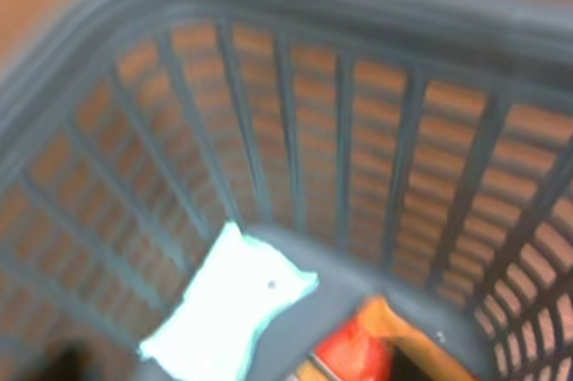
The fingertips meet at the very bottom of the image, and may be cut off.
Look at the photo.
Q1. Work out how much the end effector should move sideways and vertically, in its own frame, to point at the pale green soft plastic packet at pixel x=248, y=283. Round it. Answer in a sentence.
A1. The alignment correction needed for the pale green soft plastic packet at pixel x=248, y=283 in the gripper's own frame is 2 centimetres to the right and 18 centimetres down.

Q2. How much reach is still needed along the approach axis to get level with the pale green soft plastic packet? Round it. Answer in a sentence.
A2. Projected onto the approach axis, the distance from the fingertips to the pale green soft plastic packet comes to 27 centimetres.

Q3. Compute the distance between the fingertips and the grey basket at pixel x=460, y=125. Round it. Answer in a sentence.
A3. The straight-line distance between the gripper tips and the grey basket is 18 centimetres.

